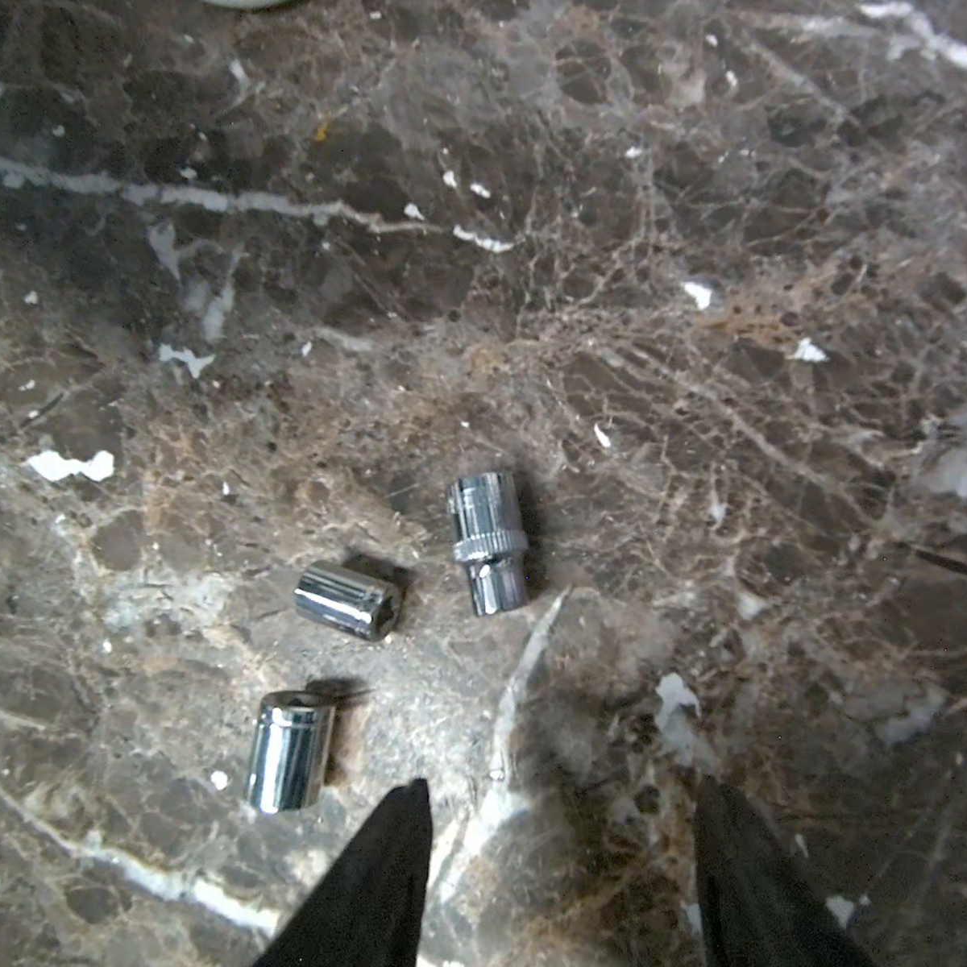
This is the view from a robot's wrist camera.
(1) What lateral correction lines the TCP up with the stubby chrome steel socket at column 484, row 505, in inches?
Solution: 0.6 in to the left
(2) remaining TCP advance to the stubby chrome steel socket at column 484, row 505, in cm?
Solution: 4.3 cm
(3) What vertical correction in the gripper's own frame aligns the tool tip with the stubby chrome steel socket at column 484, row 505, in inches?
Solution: 1.3 in up
